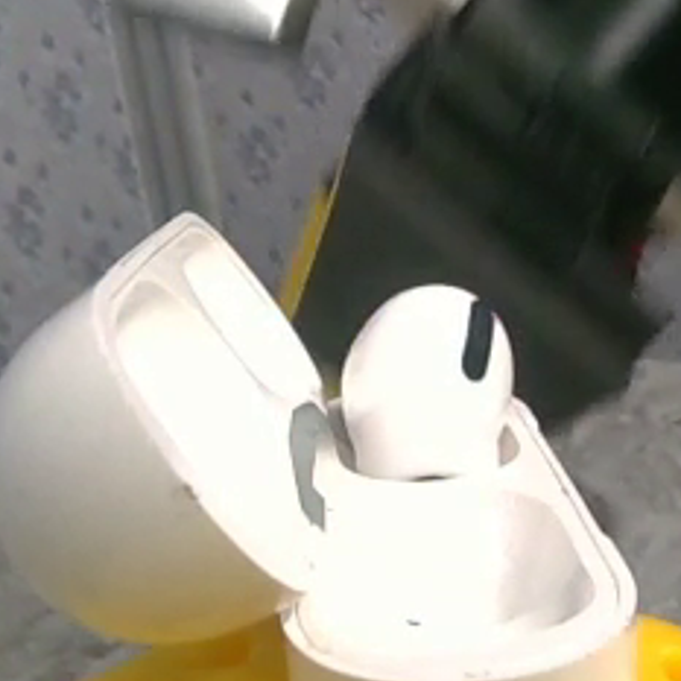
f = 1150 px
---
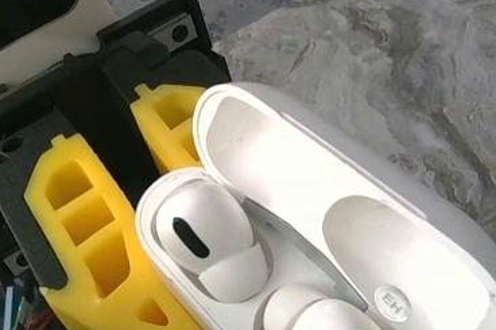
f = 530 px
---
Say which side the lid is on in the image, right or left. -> right
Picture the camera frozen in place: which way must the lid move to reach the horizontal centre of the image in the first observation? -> right
